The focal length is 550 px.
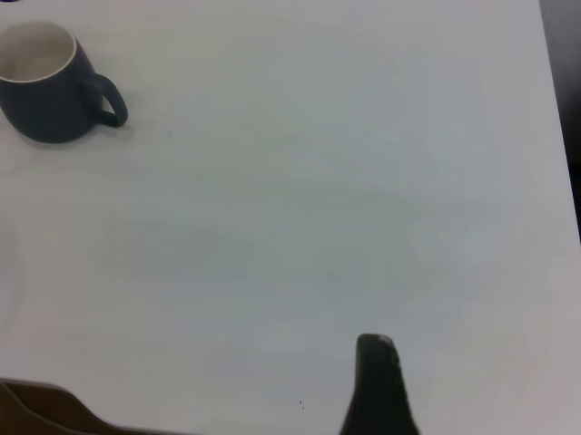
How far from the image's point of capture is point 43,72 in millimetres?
532

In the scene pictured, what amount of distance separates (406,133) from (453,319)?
204mm

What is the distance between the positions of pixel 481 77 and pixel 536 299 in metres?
0.265

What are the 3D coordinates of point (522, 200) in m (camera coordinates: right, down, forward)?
(0.232, -0.021, 0.545)

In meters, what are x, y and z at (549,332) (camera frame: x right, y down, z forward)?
(0.228, 0.095, 0.481)

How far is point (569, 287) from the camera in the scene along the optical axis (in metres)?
0.502

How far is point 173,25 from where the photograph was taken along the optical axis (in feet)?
2.114

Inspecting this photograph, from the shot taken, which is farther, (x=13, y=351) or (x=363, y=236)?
(x=363, y=236)

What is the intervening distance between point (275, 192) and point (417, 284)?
15.9 cm

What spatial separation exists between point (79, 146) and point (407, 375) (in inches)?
15.00

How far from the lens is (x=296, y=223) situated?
52.4cm

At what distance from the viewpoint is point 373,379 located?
0.103m

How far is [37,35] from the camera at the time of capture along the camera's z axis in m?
0.516

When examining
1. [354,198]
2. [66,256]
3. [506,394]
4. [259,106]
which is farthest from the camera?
[259,106]

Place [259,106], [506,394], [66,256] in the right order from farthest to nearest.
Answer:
1. [259,106]
2. [66,256]
3. [506,394]

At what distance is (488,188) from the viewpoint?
0.551 m

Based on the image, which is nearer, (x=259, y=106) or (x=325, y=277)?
(x=325, y=277)

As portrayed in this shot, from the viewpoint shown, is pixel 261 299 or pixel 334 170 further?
pixel 334 170

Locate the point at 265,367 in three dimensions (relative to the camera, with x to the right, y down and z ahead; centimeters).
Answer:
(-1.7, 12.0, 45.7)

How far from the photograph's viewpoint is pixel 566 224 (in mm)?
534

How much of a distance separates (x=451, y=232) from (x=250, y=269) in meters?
0.194

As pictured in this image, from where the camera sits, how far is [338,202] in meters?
0.537

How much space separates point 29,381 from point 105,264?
11.3 cm
